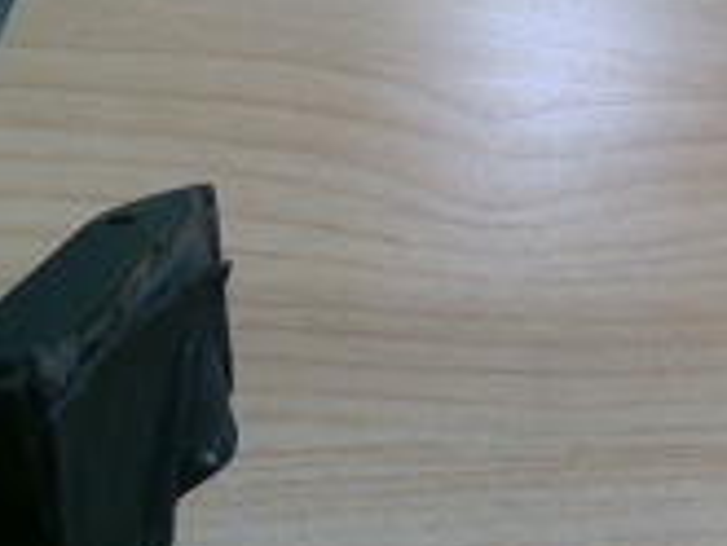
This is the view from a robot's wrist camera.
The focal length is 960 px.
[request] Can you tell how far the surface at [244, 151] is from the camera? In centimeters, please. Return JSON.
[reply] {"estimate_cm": 17.1}
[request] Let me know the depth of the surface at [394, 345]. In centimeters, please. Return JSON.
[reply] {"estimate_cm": 14.7}
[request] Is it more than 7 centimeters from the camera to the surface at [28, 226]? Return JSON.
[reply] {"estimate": true}
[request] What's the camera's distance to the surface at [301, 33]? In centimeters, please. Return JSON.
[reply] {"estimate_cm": 19.6}
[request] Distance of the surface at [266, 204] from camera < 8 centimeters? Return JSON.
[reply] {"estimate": false}
